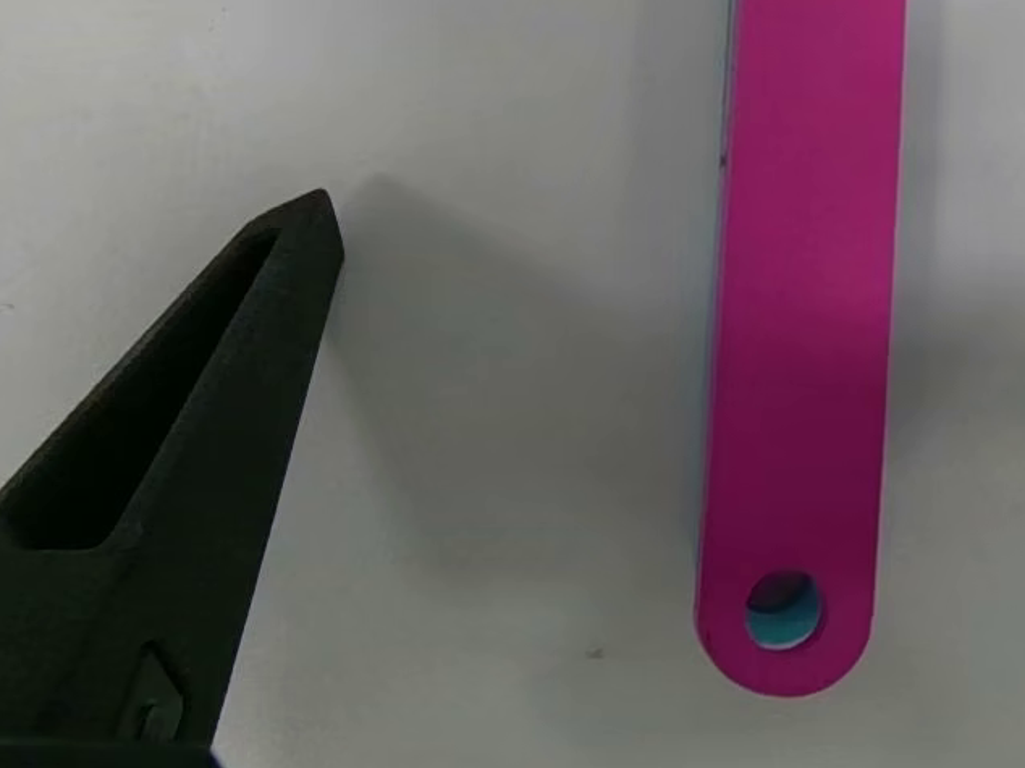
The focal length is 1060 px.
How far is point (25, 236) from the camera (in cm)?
12.6
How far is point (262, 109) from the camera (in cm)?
12.9
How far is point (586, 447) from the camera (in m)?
0.128
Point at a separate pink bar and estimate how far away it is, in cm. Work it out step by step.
Position in the image: (814, 170)
Edges: (722, 183), (898, 193)
Span in pixels = √((898 - 722)² + (193 - 183)²) = 176 px
Actual span ≈ 2.0 cm
Distance = focal length × actual span / span in pixels = 1060 × 2.0 / 176 = 12.0 cm
